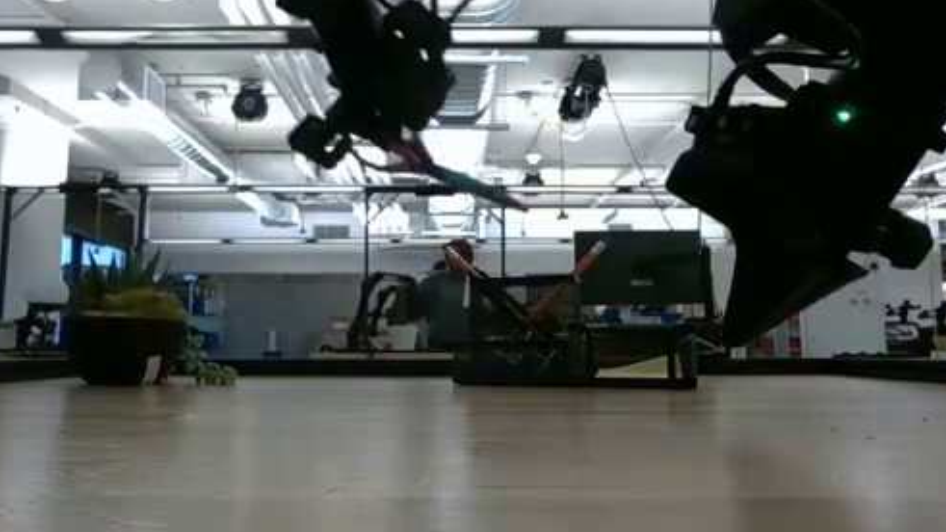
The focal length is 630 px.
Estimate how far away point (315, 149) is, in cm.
54.7
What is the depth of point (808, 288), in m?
0.323
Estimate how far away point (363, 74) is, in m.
0.529
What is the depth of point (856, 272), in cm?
32.9
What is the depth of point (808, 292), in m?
0.328
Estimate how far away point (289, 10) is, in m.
0.466
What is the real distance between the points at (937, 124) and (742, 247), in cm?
10.0
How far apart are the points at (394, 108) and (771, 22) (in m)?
0.332
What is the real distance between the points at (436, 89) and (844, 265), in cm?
33.4
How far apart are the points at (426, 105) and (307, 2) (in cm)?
12.3
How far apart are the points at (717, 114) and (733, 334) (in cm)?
12.4
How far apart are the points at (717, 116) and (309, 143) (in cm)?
33.9
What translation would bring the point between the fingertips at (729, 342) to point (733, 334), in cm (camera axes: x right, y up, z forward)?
-0.2, 0.5, -0.9
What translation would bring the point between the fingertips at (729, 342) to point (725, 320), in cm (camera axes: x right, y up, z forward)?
-0.5, 1.3, -0.6
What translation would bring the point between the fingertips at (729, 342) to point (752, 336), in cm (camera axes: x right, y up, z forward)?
0.8, 0.5, -1.2
